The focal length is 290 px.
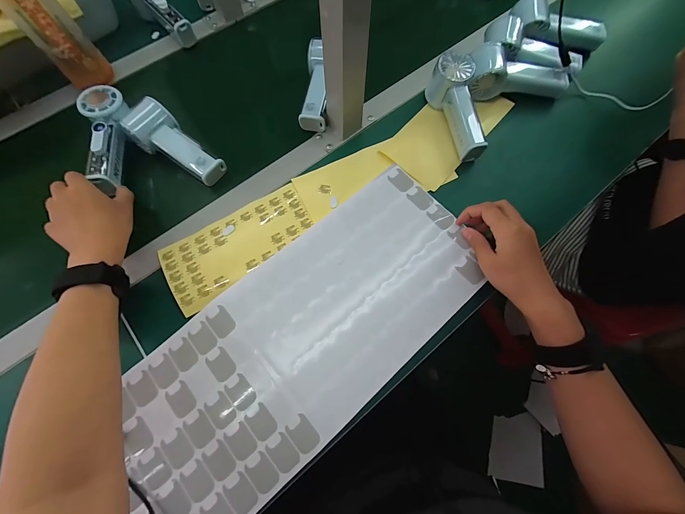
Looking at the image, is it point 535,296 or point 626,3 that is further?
point 626,3

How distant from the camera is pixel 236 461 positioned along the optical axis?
0.959 feet

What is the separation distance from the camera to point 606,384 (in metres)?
0.272

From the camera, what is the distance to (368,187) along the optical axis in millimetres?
397

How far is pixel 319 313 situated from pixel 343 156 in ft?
0.782

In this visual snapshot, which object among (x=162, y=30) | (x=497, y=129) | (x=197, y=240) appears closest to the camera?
(x=197, y=240)

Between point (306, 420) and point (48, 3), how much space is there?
2.013ft

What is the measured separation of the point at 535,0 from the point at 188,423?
78.5 centimetres

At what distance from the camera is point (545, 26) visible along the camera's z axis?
1.473ft

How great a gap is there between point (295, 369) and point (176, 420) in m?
0.132

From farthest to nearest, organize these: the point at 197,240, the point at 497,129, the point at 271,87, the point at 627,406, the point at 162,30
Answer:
1. the point at 271,87
2. the point at 162,30
3. the point at 497,129
4. the point at 197,240
5. the point at 627,406

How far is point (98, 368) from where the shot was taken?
0.249 meters

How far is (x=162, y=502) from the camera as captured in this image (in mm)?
279

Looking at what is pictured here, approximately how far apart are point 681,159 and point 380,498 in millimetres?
579

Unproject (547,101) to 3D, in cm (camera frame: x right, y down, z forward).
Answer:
(32.8, -24.9, 46.3)

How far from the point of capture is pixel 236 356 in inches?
12.50

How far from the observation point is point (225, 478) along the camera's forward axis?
288 mm

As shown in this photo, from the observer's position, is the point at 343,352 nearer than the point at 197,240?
Yes

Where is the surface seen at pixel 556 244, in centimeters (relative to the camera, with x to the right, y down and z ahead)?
(44.4, -2.7, 59.9)

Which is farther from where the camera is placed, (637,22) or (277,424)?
(637,22)

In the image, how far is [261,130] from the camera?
720 millimetres

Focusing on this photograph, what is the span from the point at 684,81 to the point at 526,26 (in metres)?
0.217

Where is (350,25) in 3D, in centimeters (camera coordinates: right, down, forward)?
(0.8, -23.6, 29.5)
